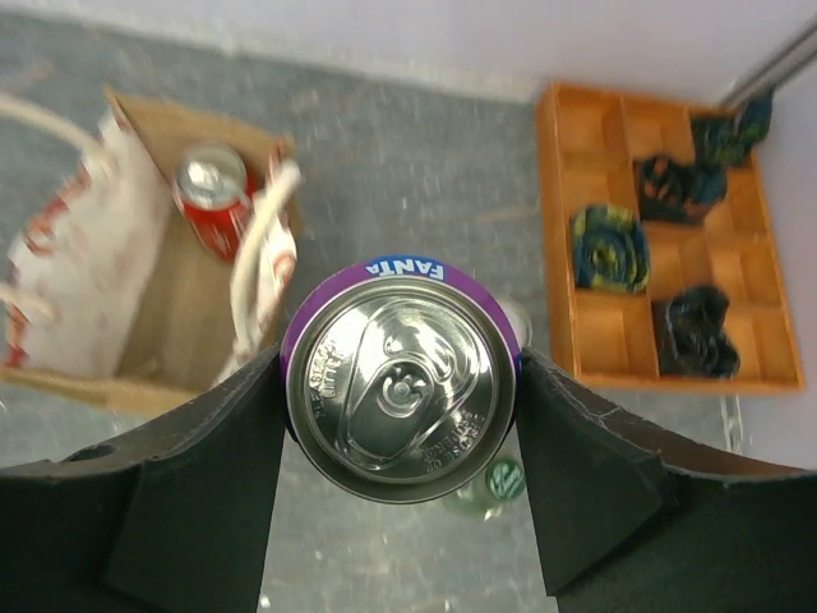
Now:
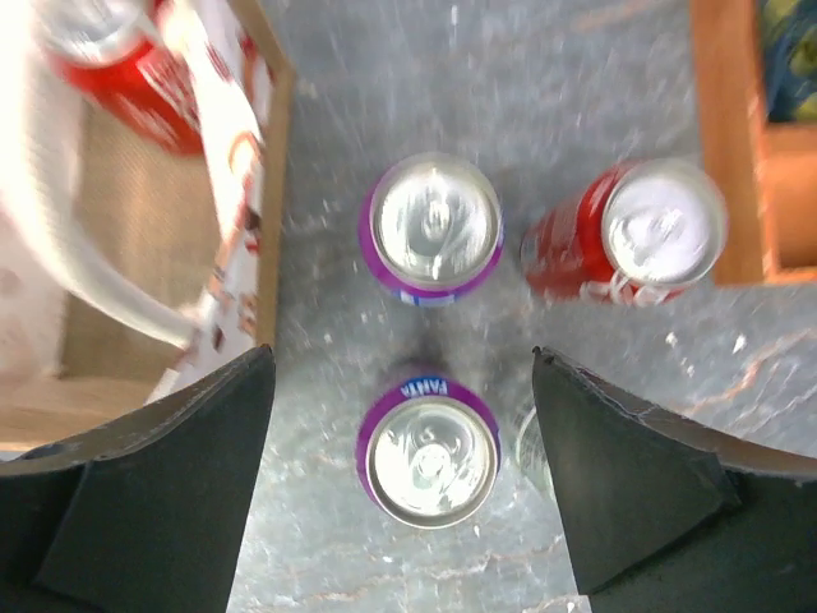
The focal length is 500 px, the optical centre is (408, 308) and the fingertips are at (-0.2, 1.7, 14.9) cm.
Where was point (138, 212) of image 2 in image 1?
[187, 292]
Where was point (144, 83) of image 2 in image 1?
[229, 221]
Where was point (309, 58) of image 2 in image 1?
[313, 216]
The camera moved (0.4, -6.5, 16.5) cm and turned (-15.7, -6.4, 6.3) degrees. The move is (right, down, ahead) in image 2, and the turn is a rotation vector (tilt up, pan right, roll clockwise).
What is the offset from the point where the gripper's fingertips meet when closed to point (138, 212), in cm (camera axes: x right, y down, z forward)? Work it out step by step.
In image 1: (187, 292)
Lens distortion: small
With the camera's turn undone = (187, 292) rotated by (15.7, 6.4, -6.3) degrees = (236, 176)
Shift in x = 236 - 138 = 98 px
Pixels from centre = 236 - 408 = -172 px
Depth = (focal length * move right - pixels from centre * move ahead) / shift = (500 * 0.4 - (-172) * 16.5) / 98 = (200 - (-2838)) / 98 = 3038 / 98 = 31.0 cm
Right of the camera: about -16.9 cm
Down from the camera: about -6.0 cm
Offset = (right, down, depth) - fingertips = (-16.9, -6.0, 31.0) - (-0.2, 1.7, 14.9) = (-16.7, -7.7, 16.1) cm
Would the fingertips close on that exact spot? no
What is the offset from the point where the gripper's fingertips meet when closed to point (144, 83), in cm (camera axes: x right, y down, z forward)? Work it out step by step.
In image 1: (229, 221)
Lens distortion: small
With the camera's turn undone = (229, 221) rotated by (15.7, 6.4, -6.3) degrees = (261, 94)
Shift in x = 261 - 144 = 117 px
Pixels from centre = 261 - 408 = -147 px
Depth = (focal length * move right - pixels from centre * move ahead) / shift = (500 * 0.4 - (-147) * 16.5) / 117 = (200 - (-2425.5)) / 117 = 2625.5 / 117 = 22.4 cm
Right of the camera = (x - centre x) * depth / focal length = (144 - 408) * 22.4 / 500 = -11.8 cm
Down from the camera = (y - centre y) * depth / focal length = (83 - 308) * 22.4 / 500 = -10.1 cm
Offset = (right, down, depth) - fingertips = (-11.8, -10.1, 22.4) - (-0.2, 1.7, 14.9) = (-11.6, -11.8, 7.5) cm
Would the fingertips close on that exact spot? no
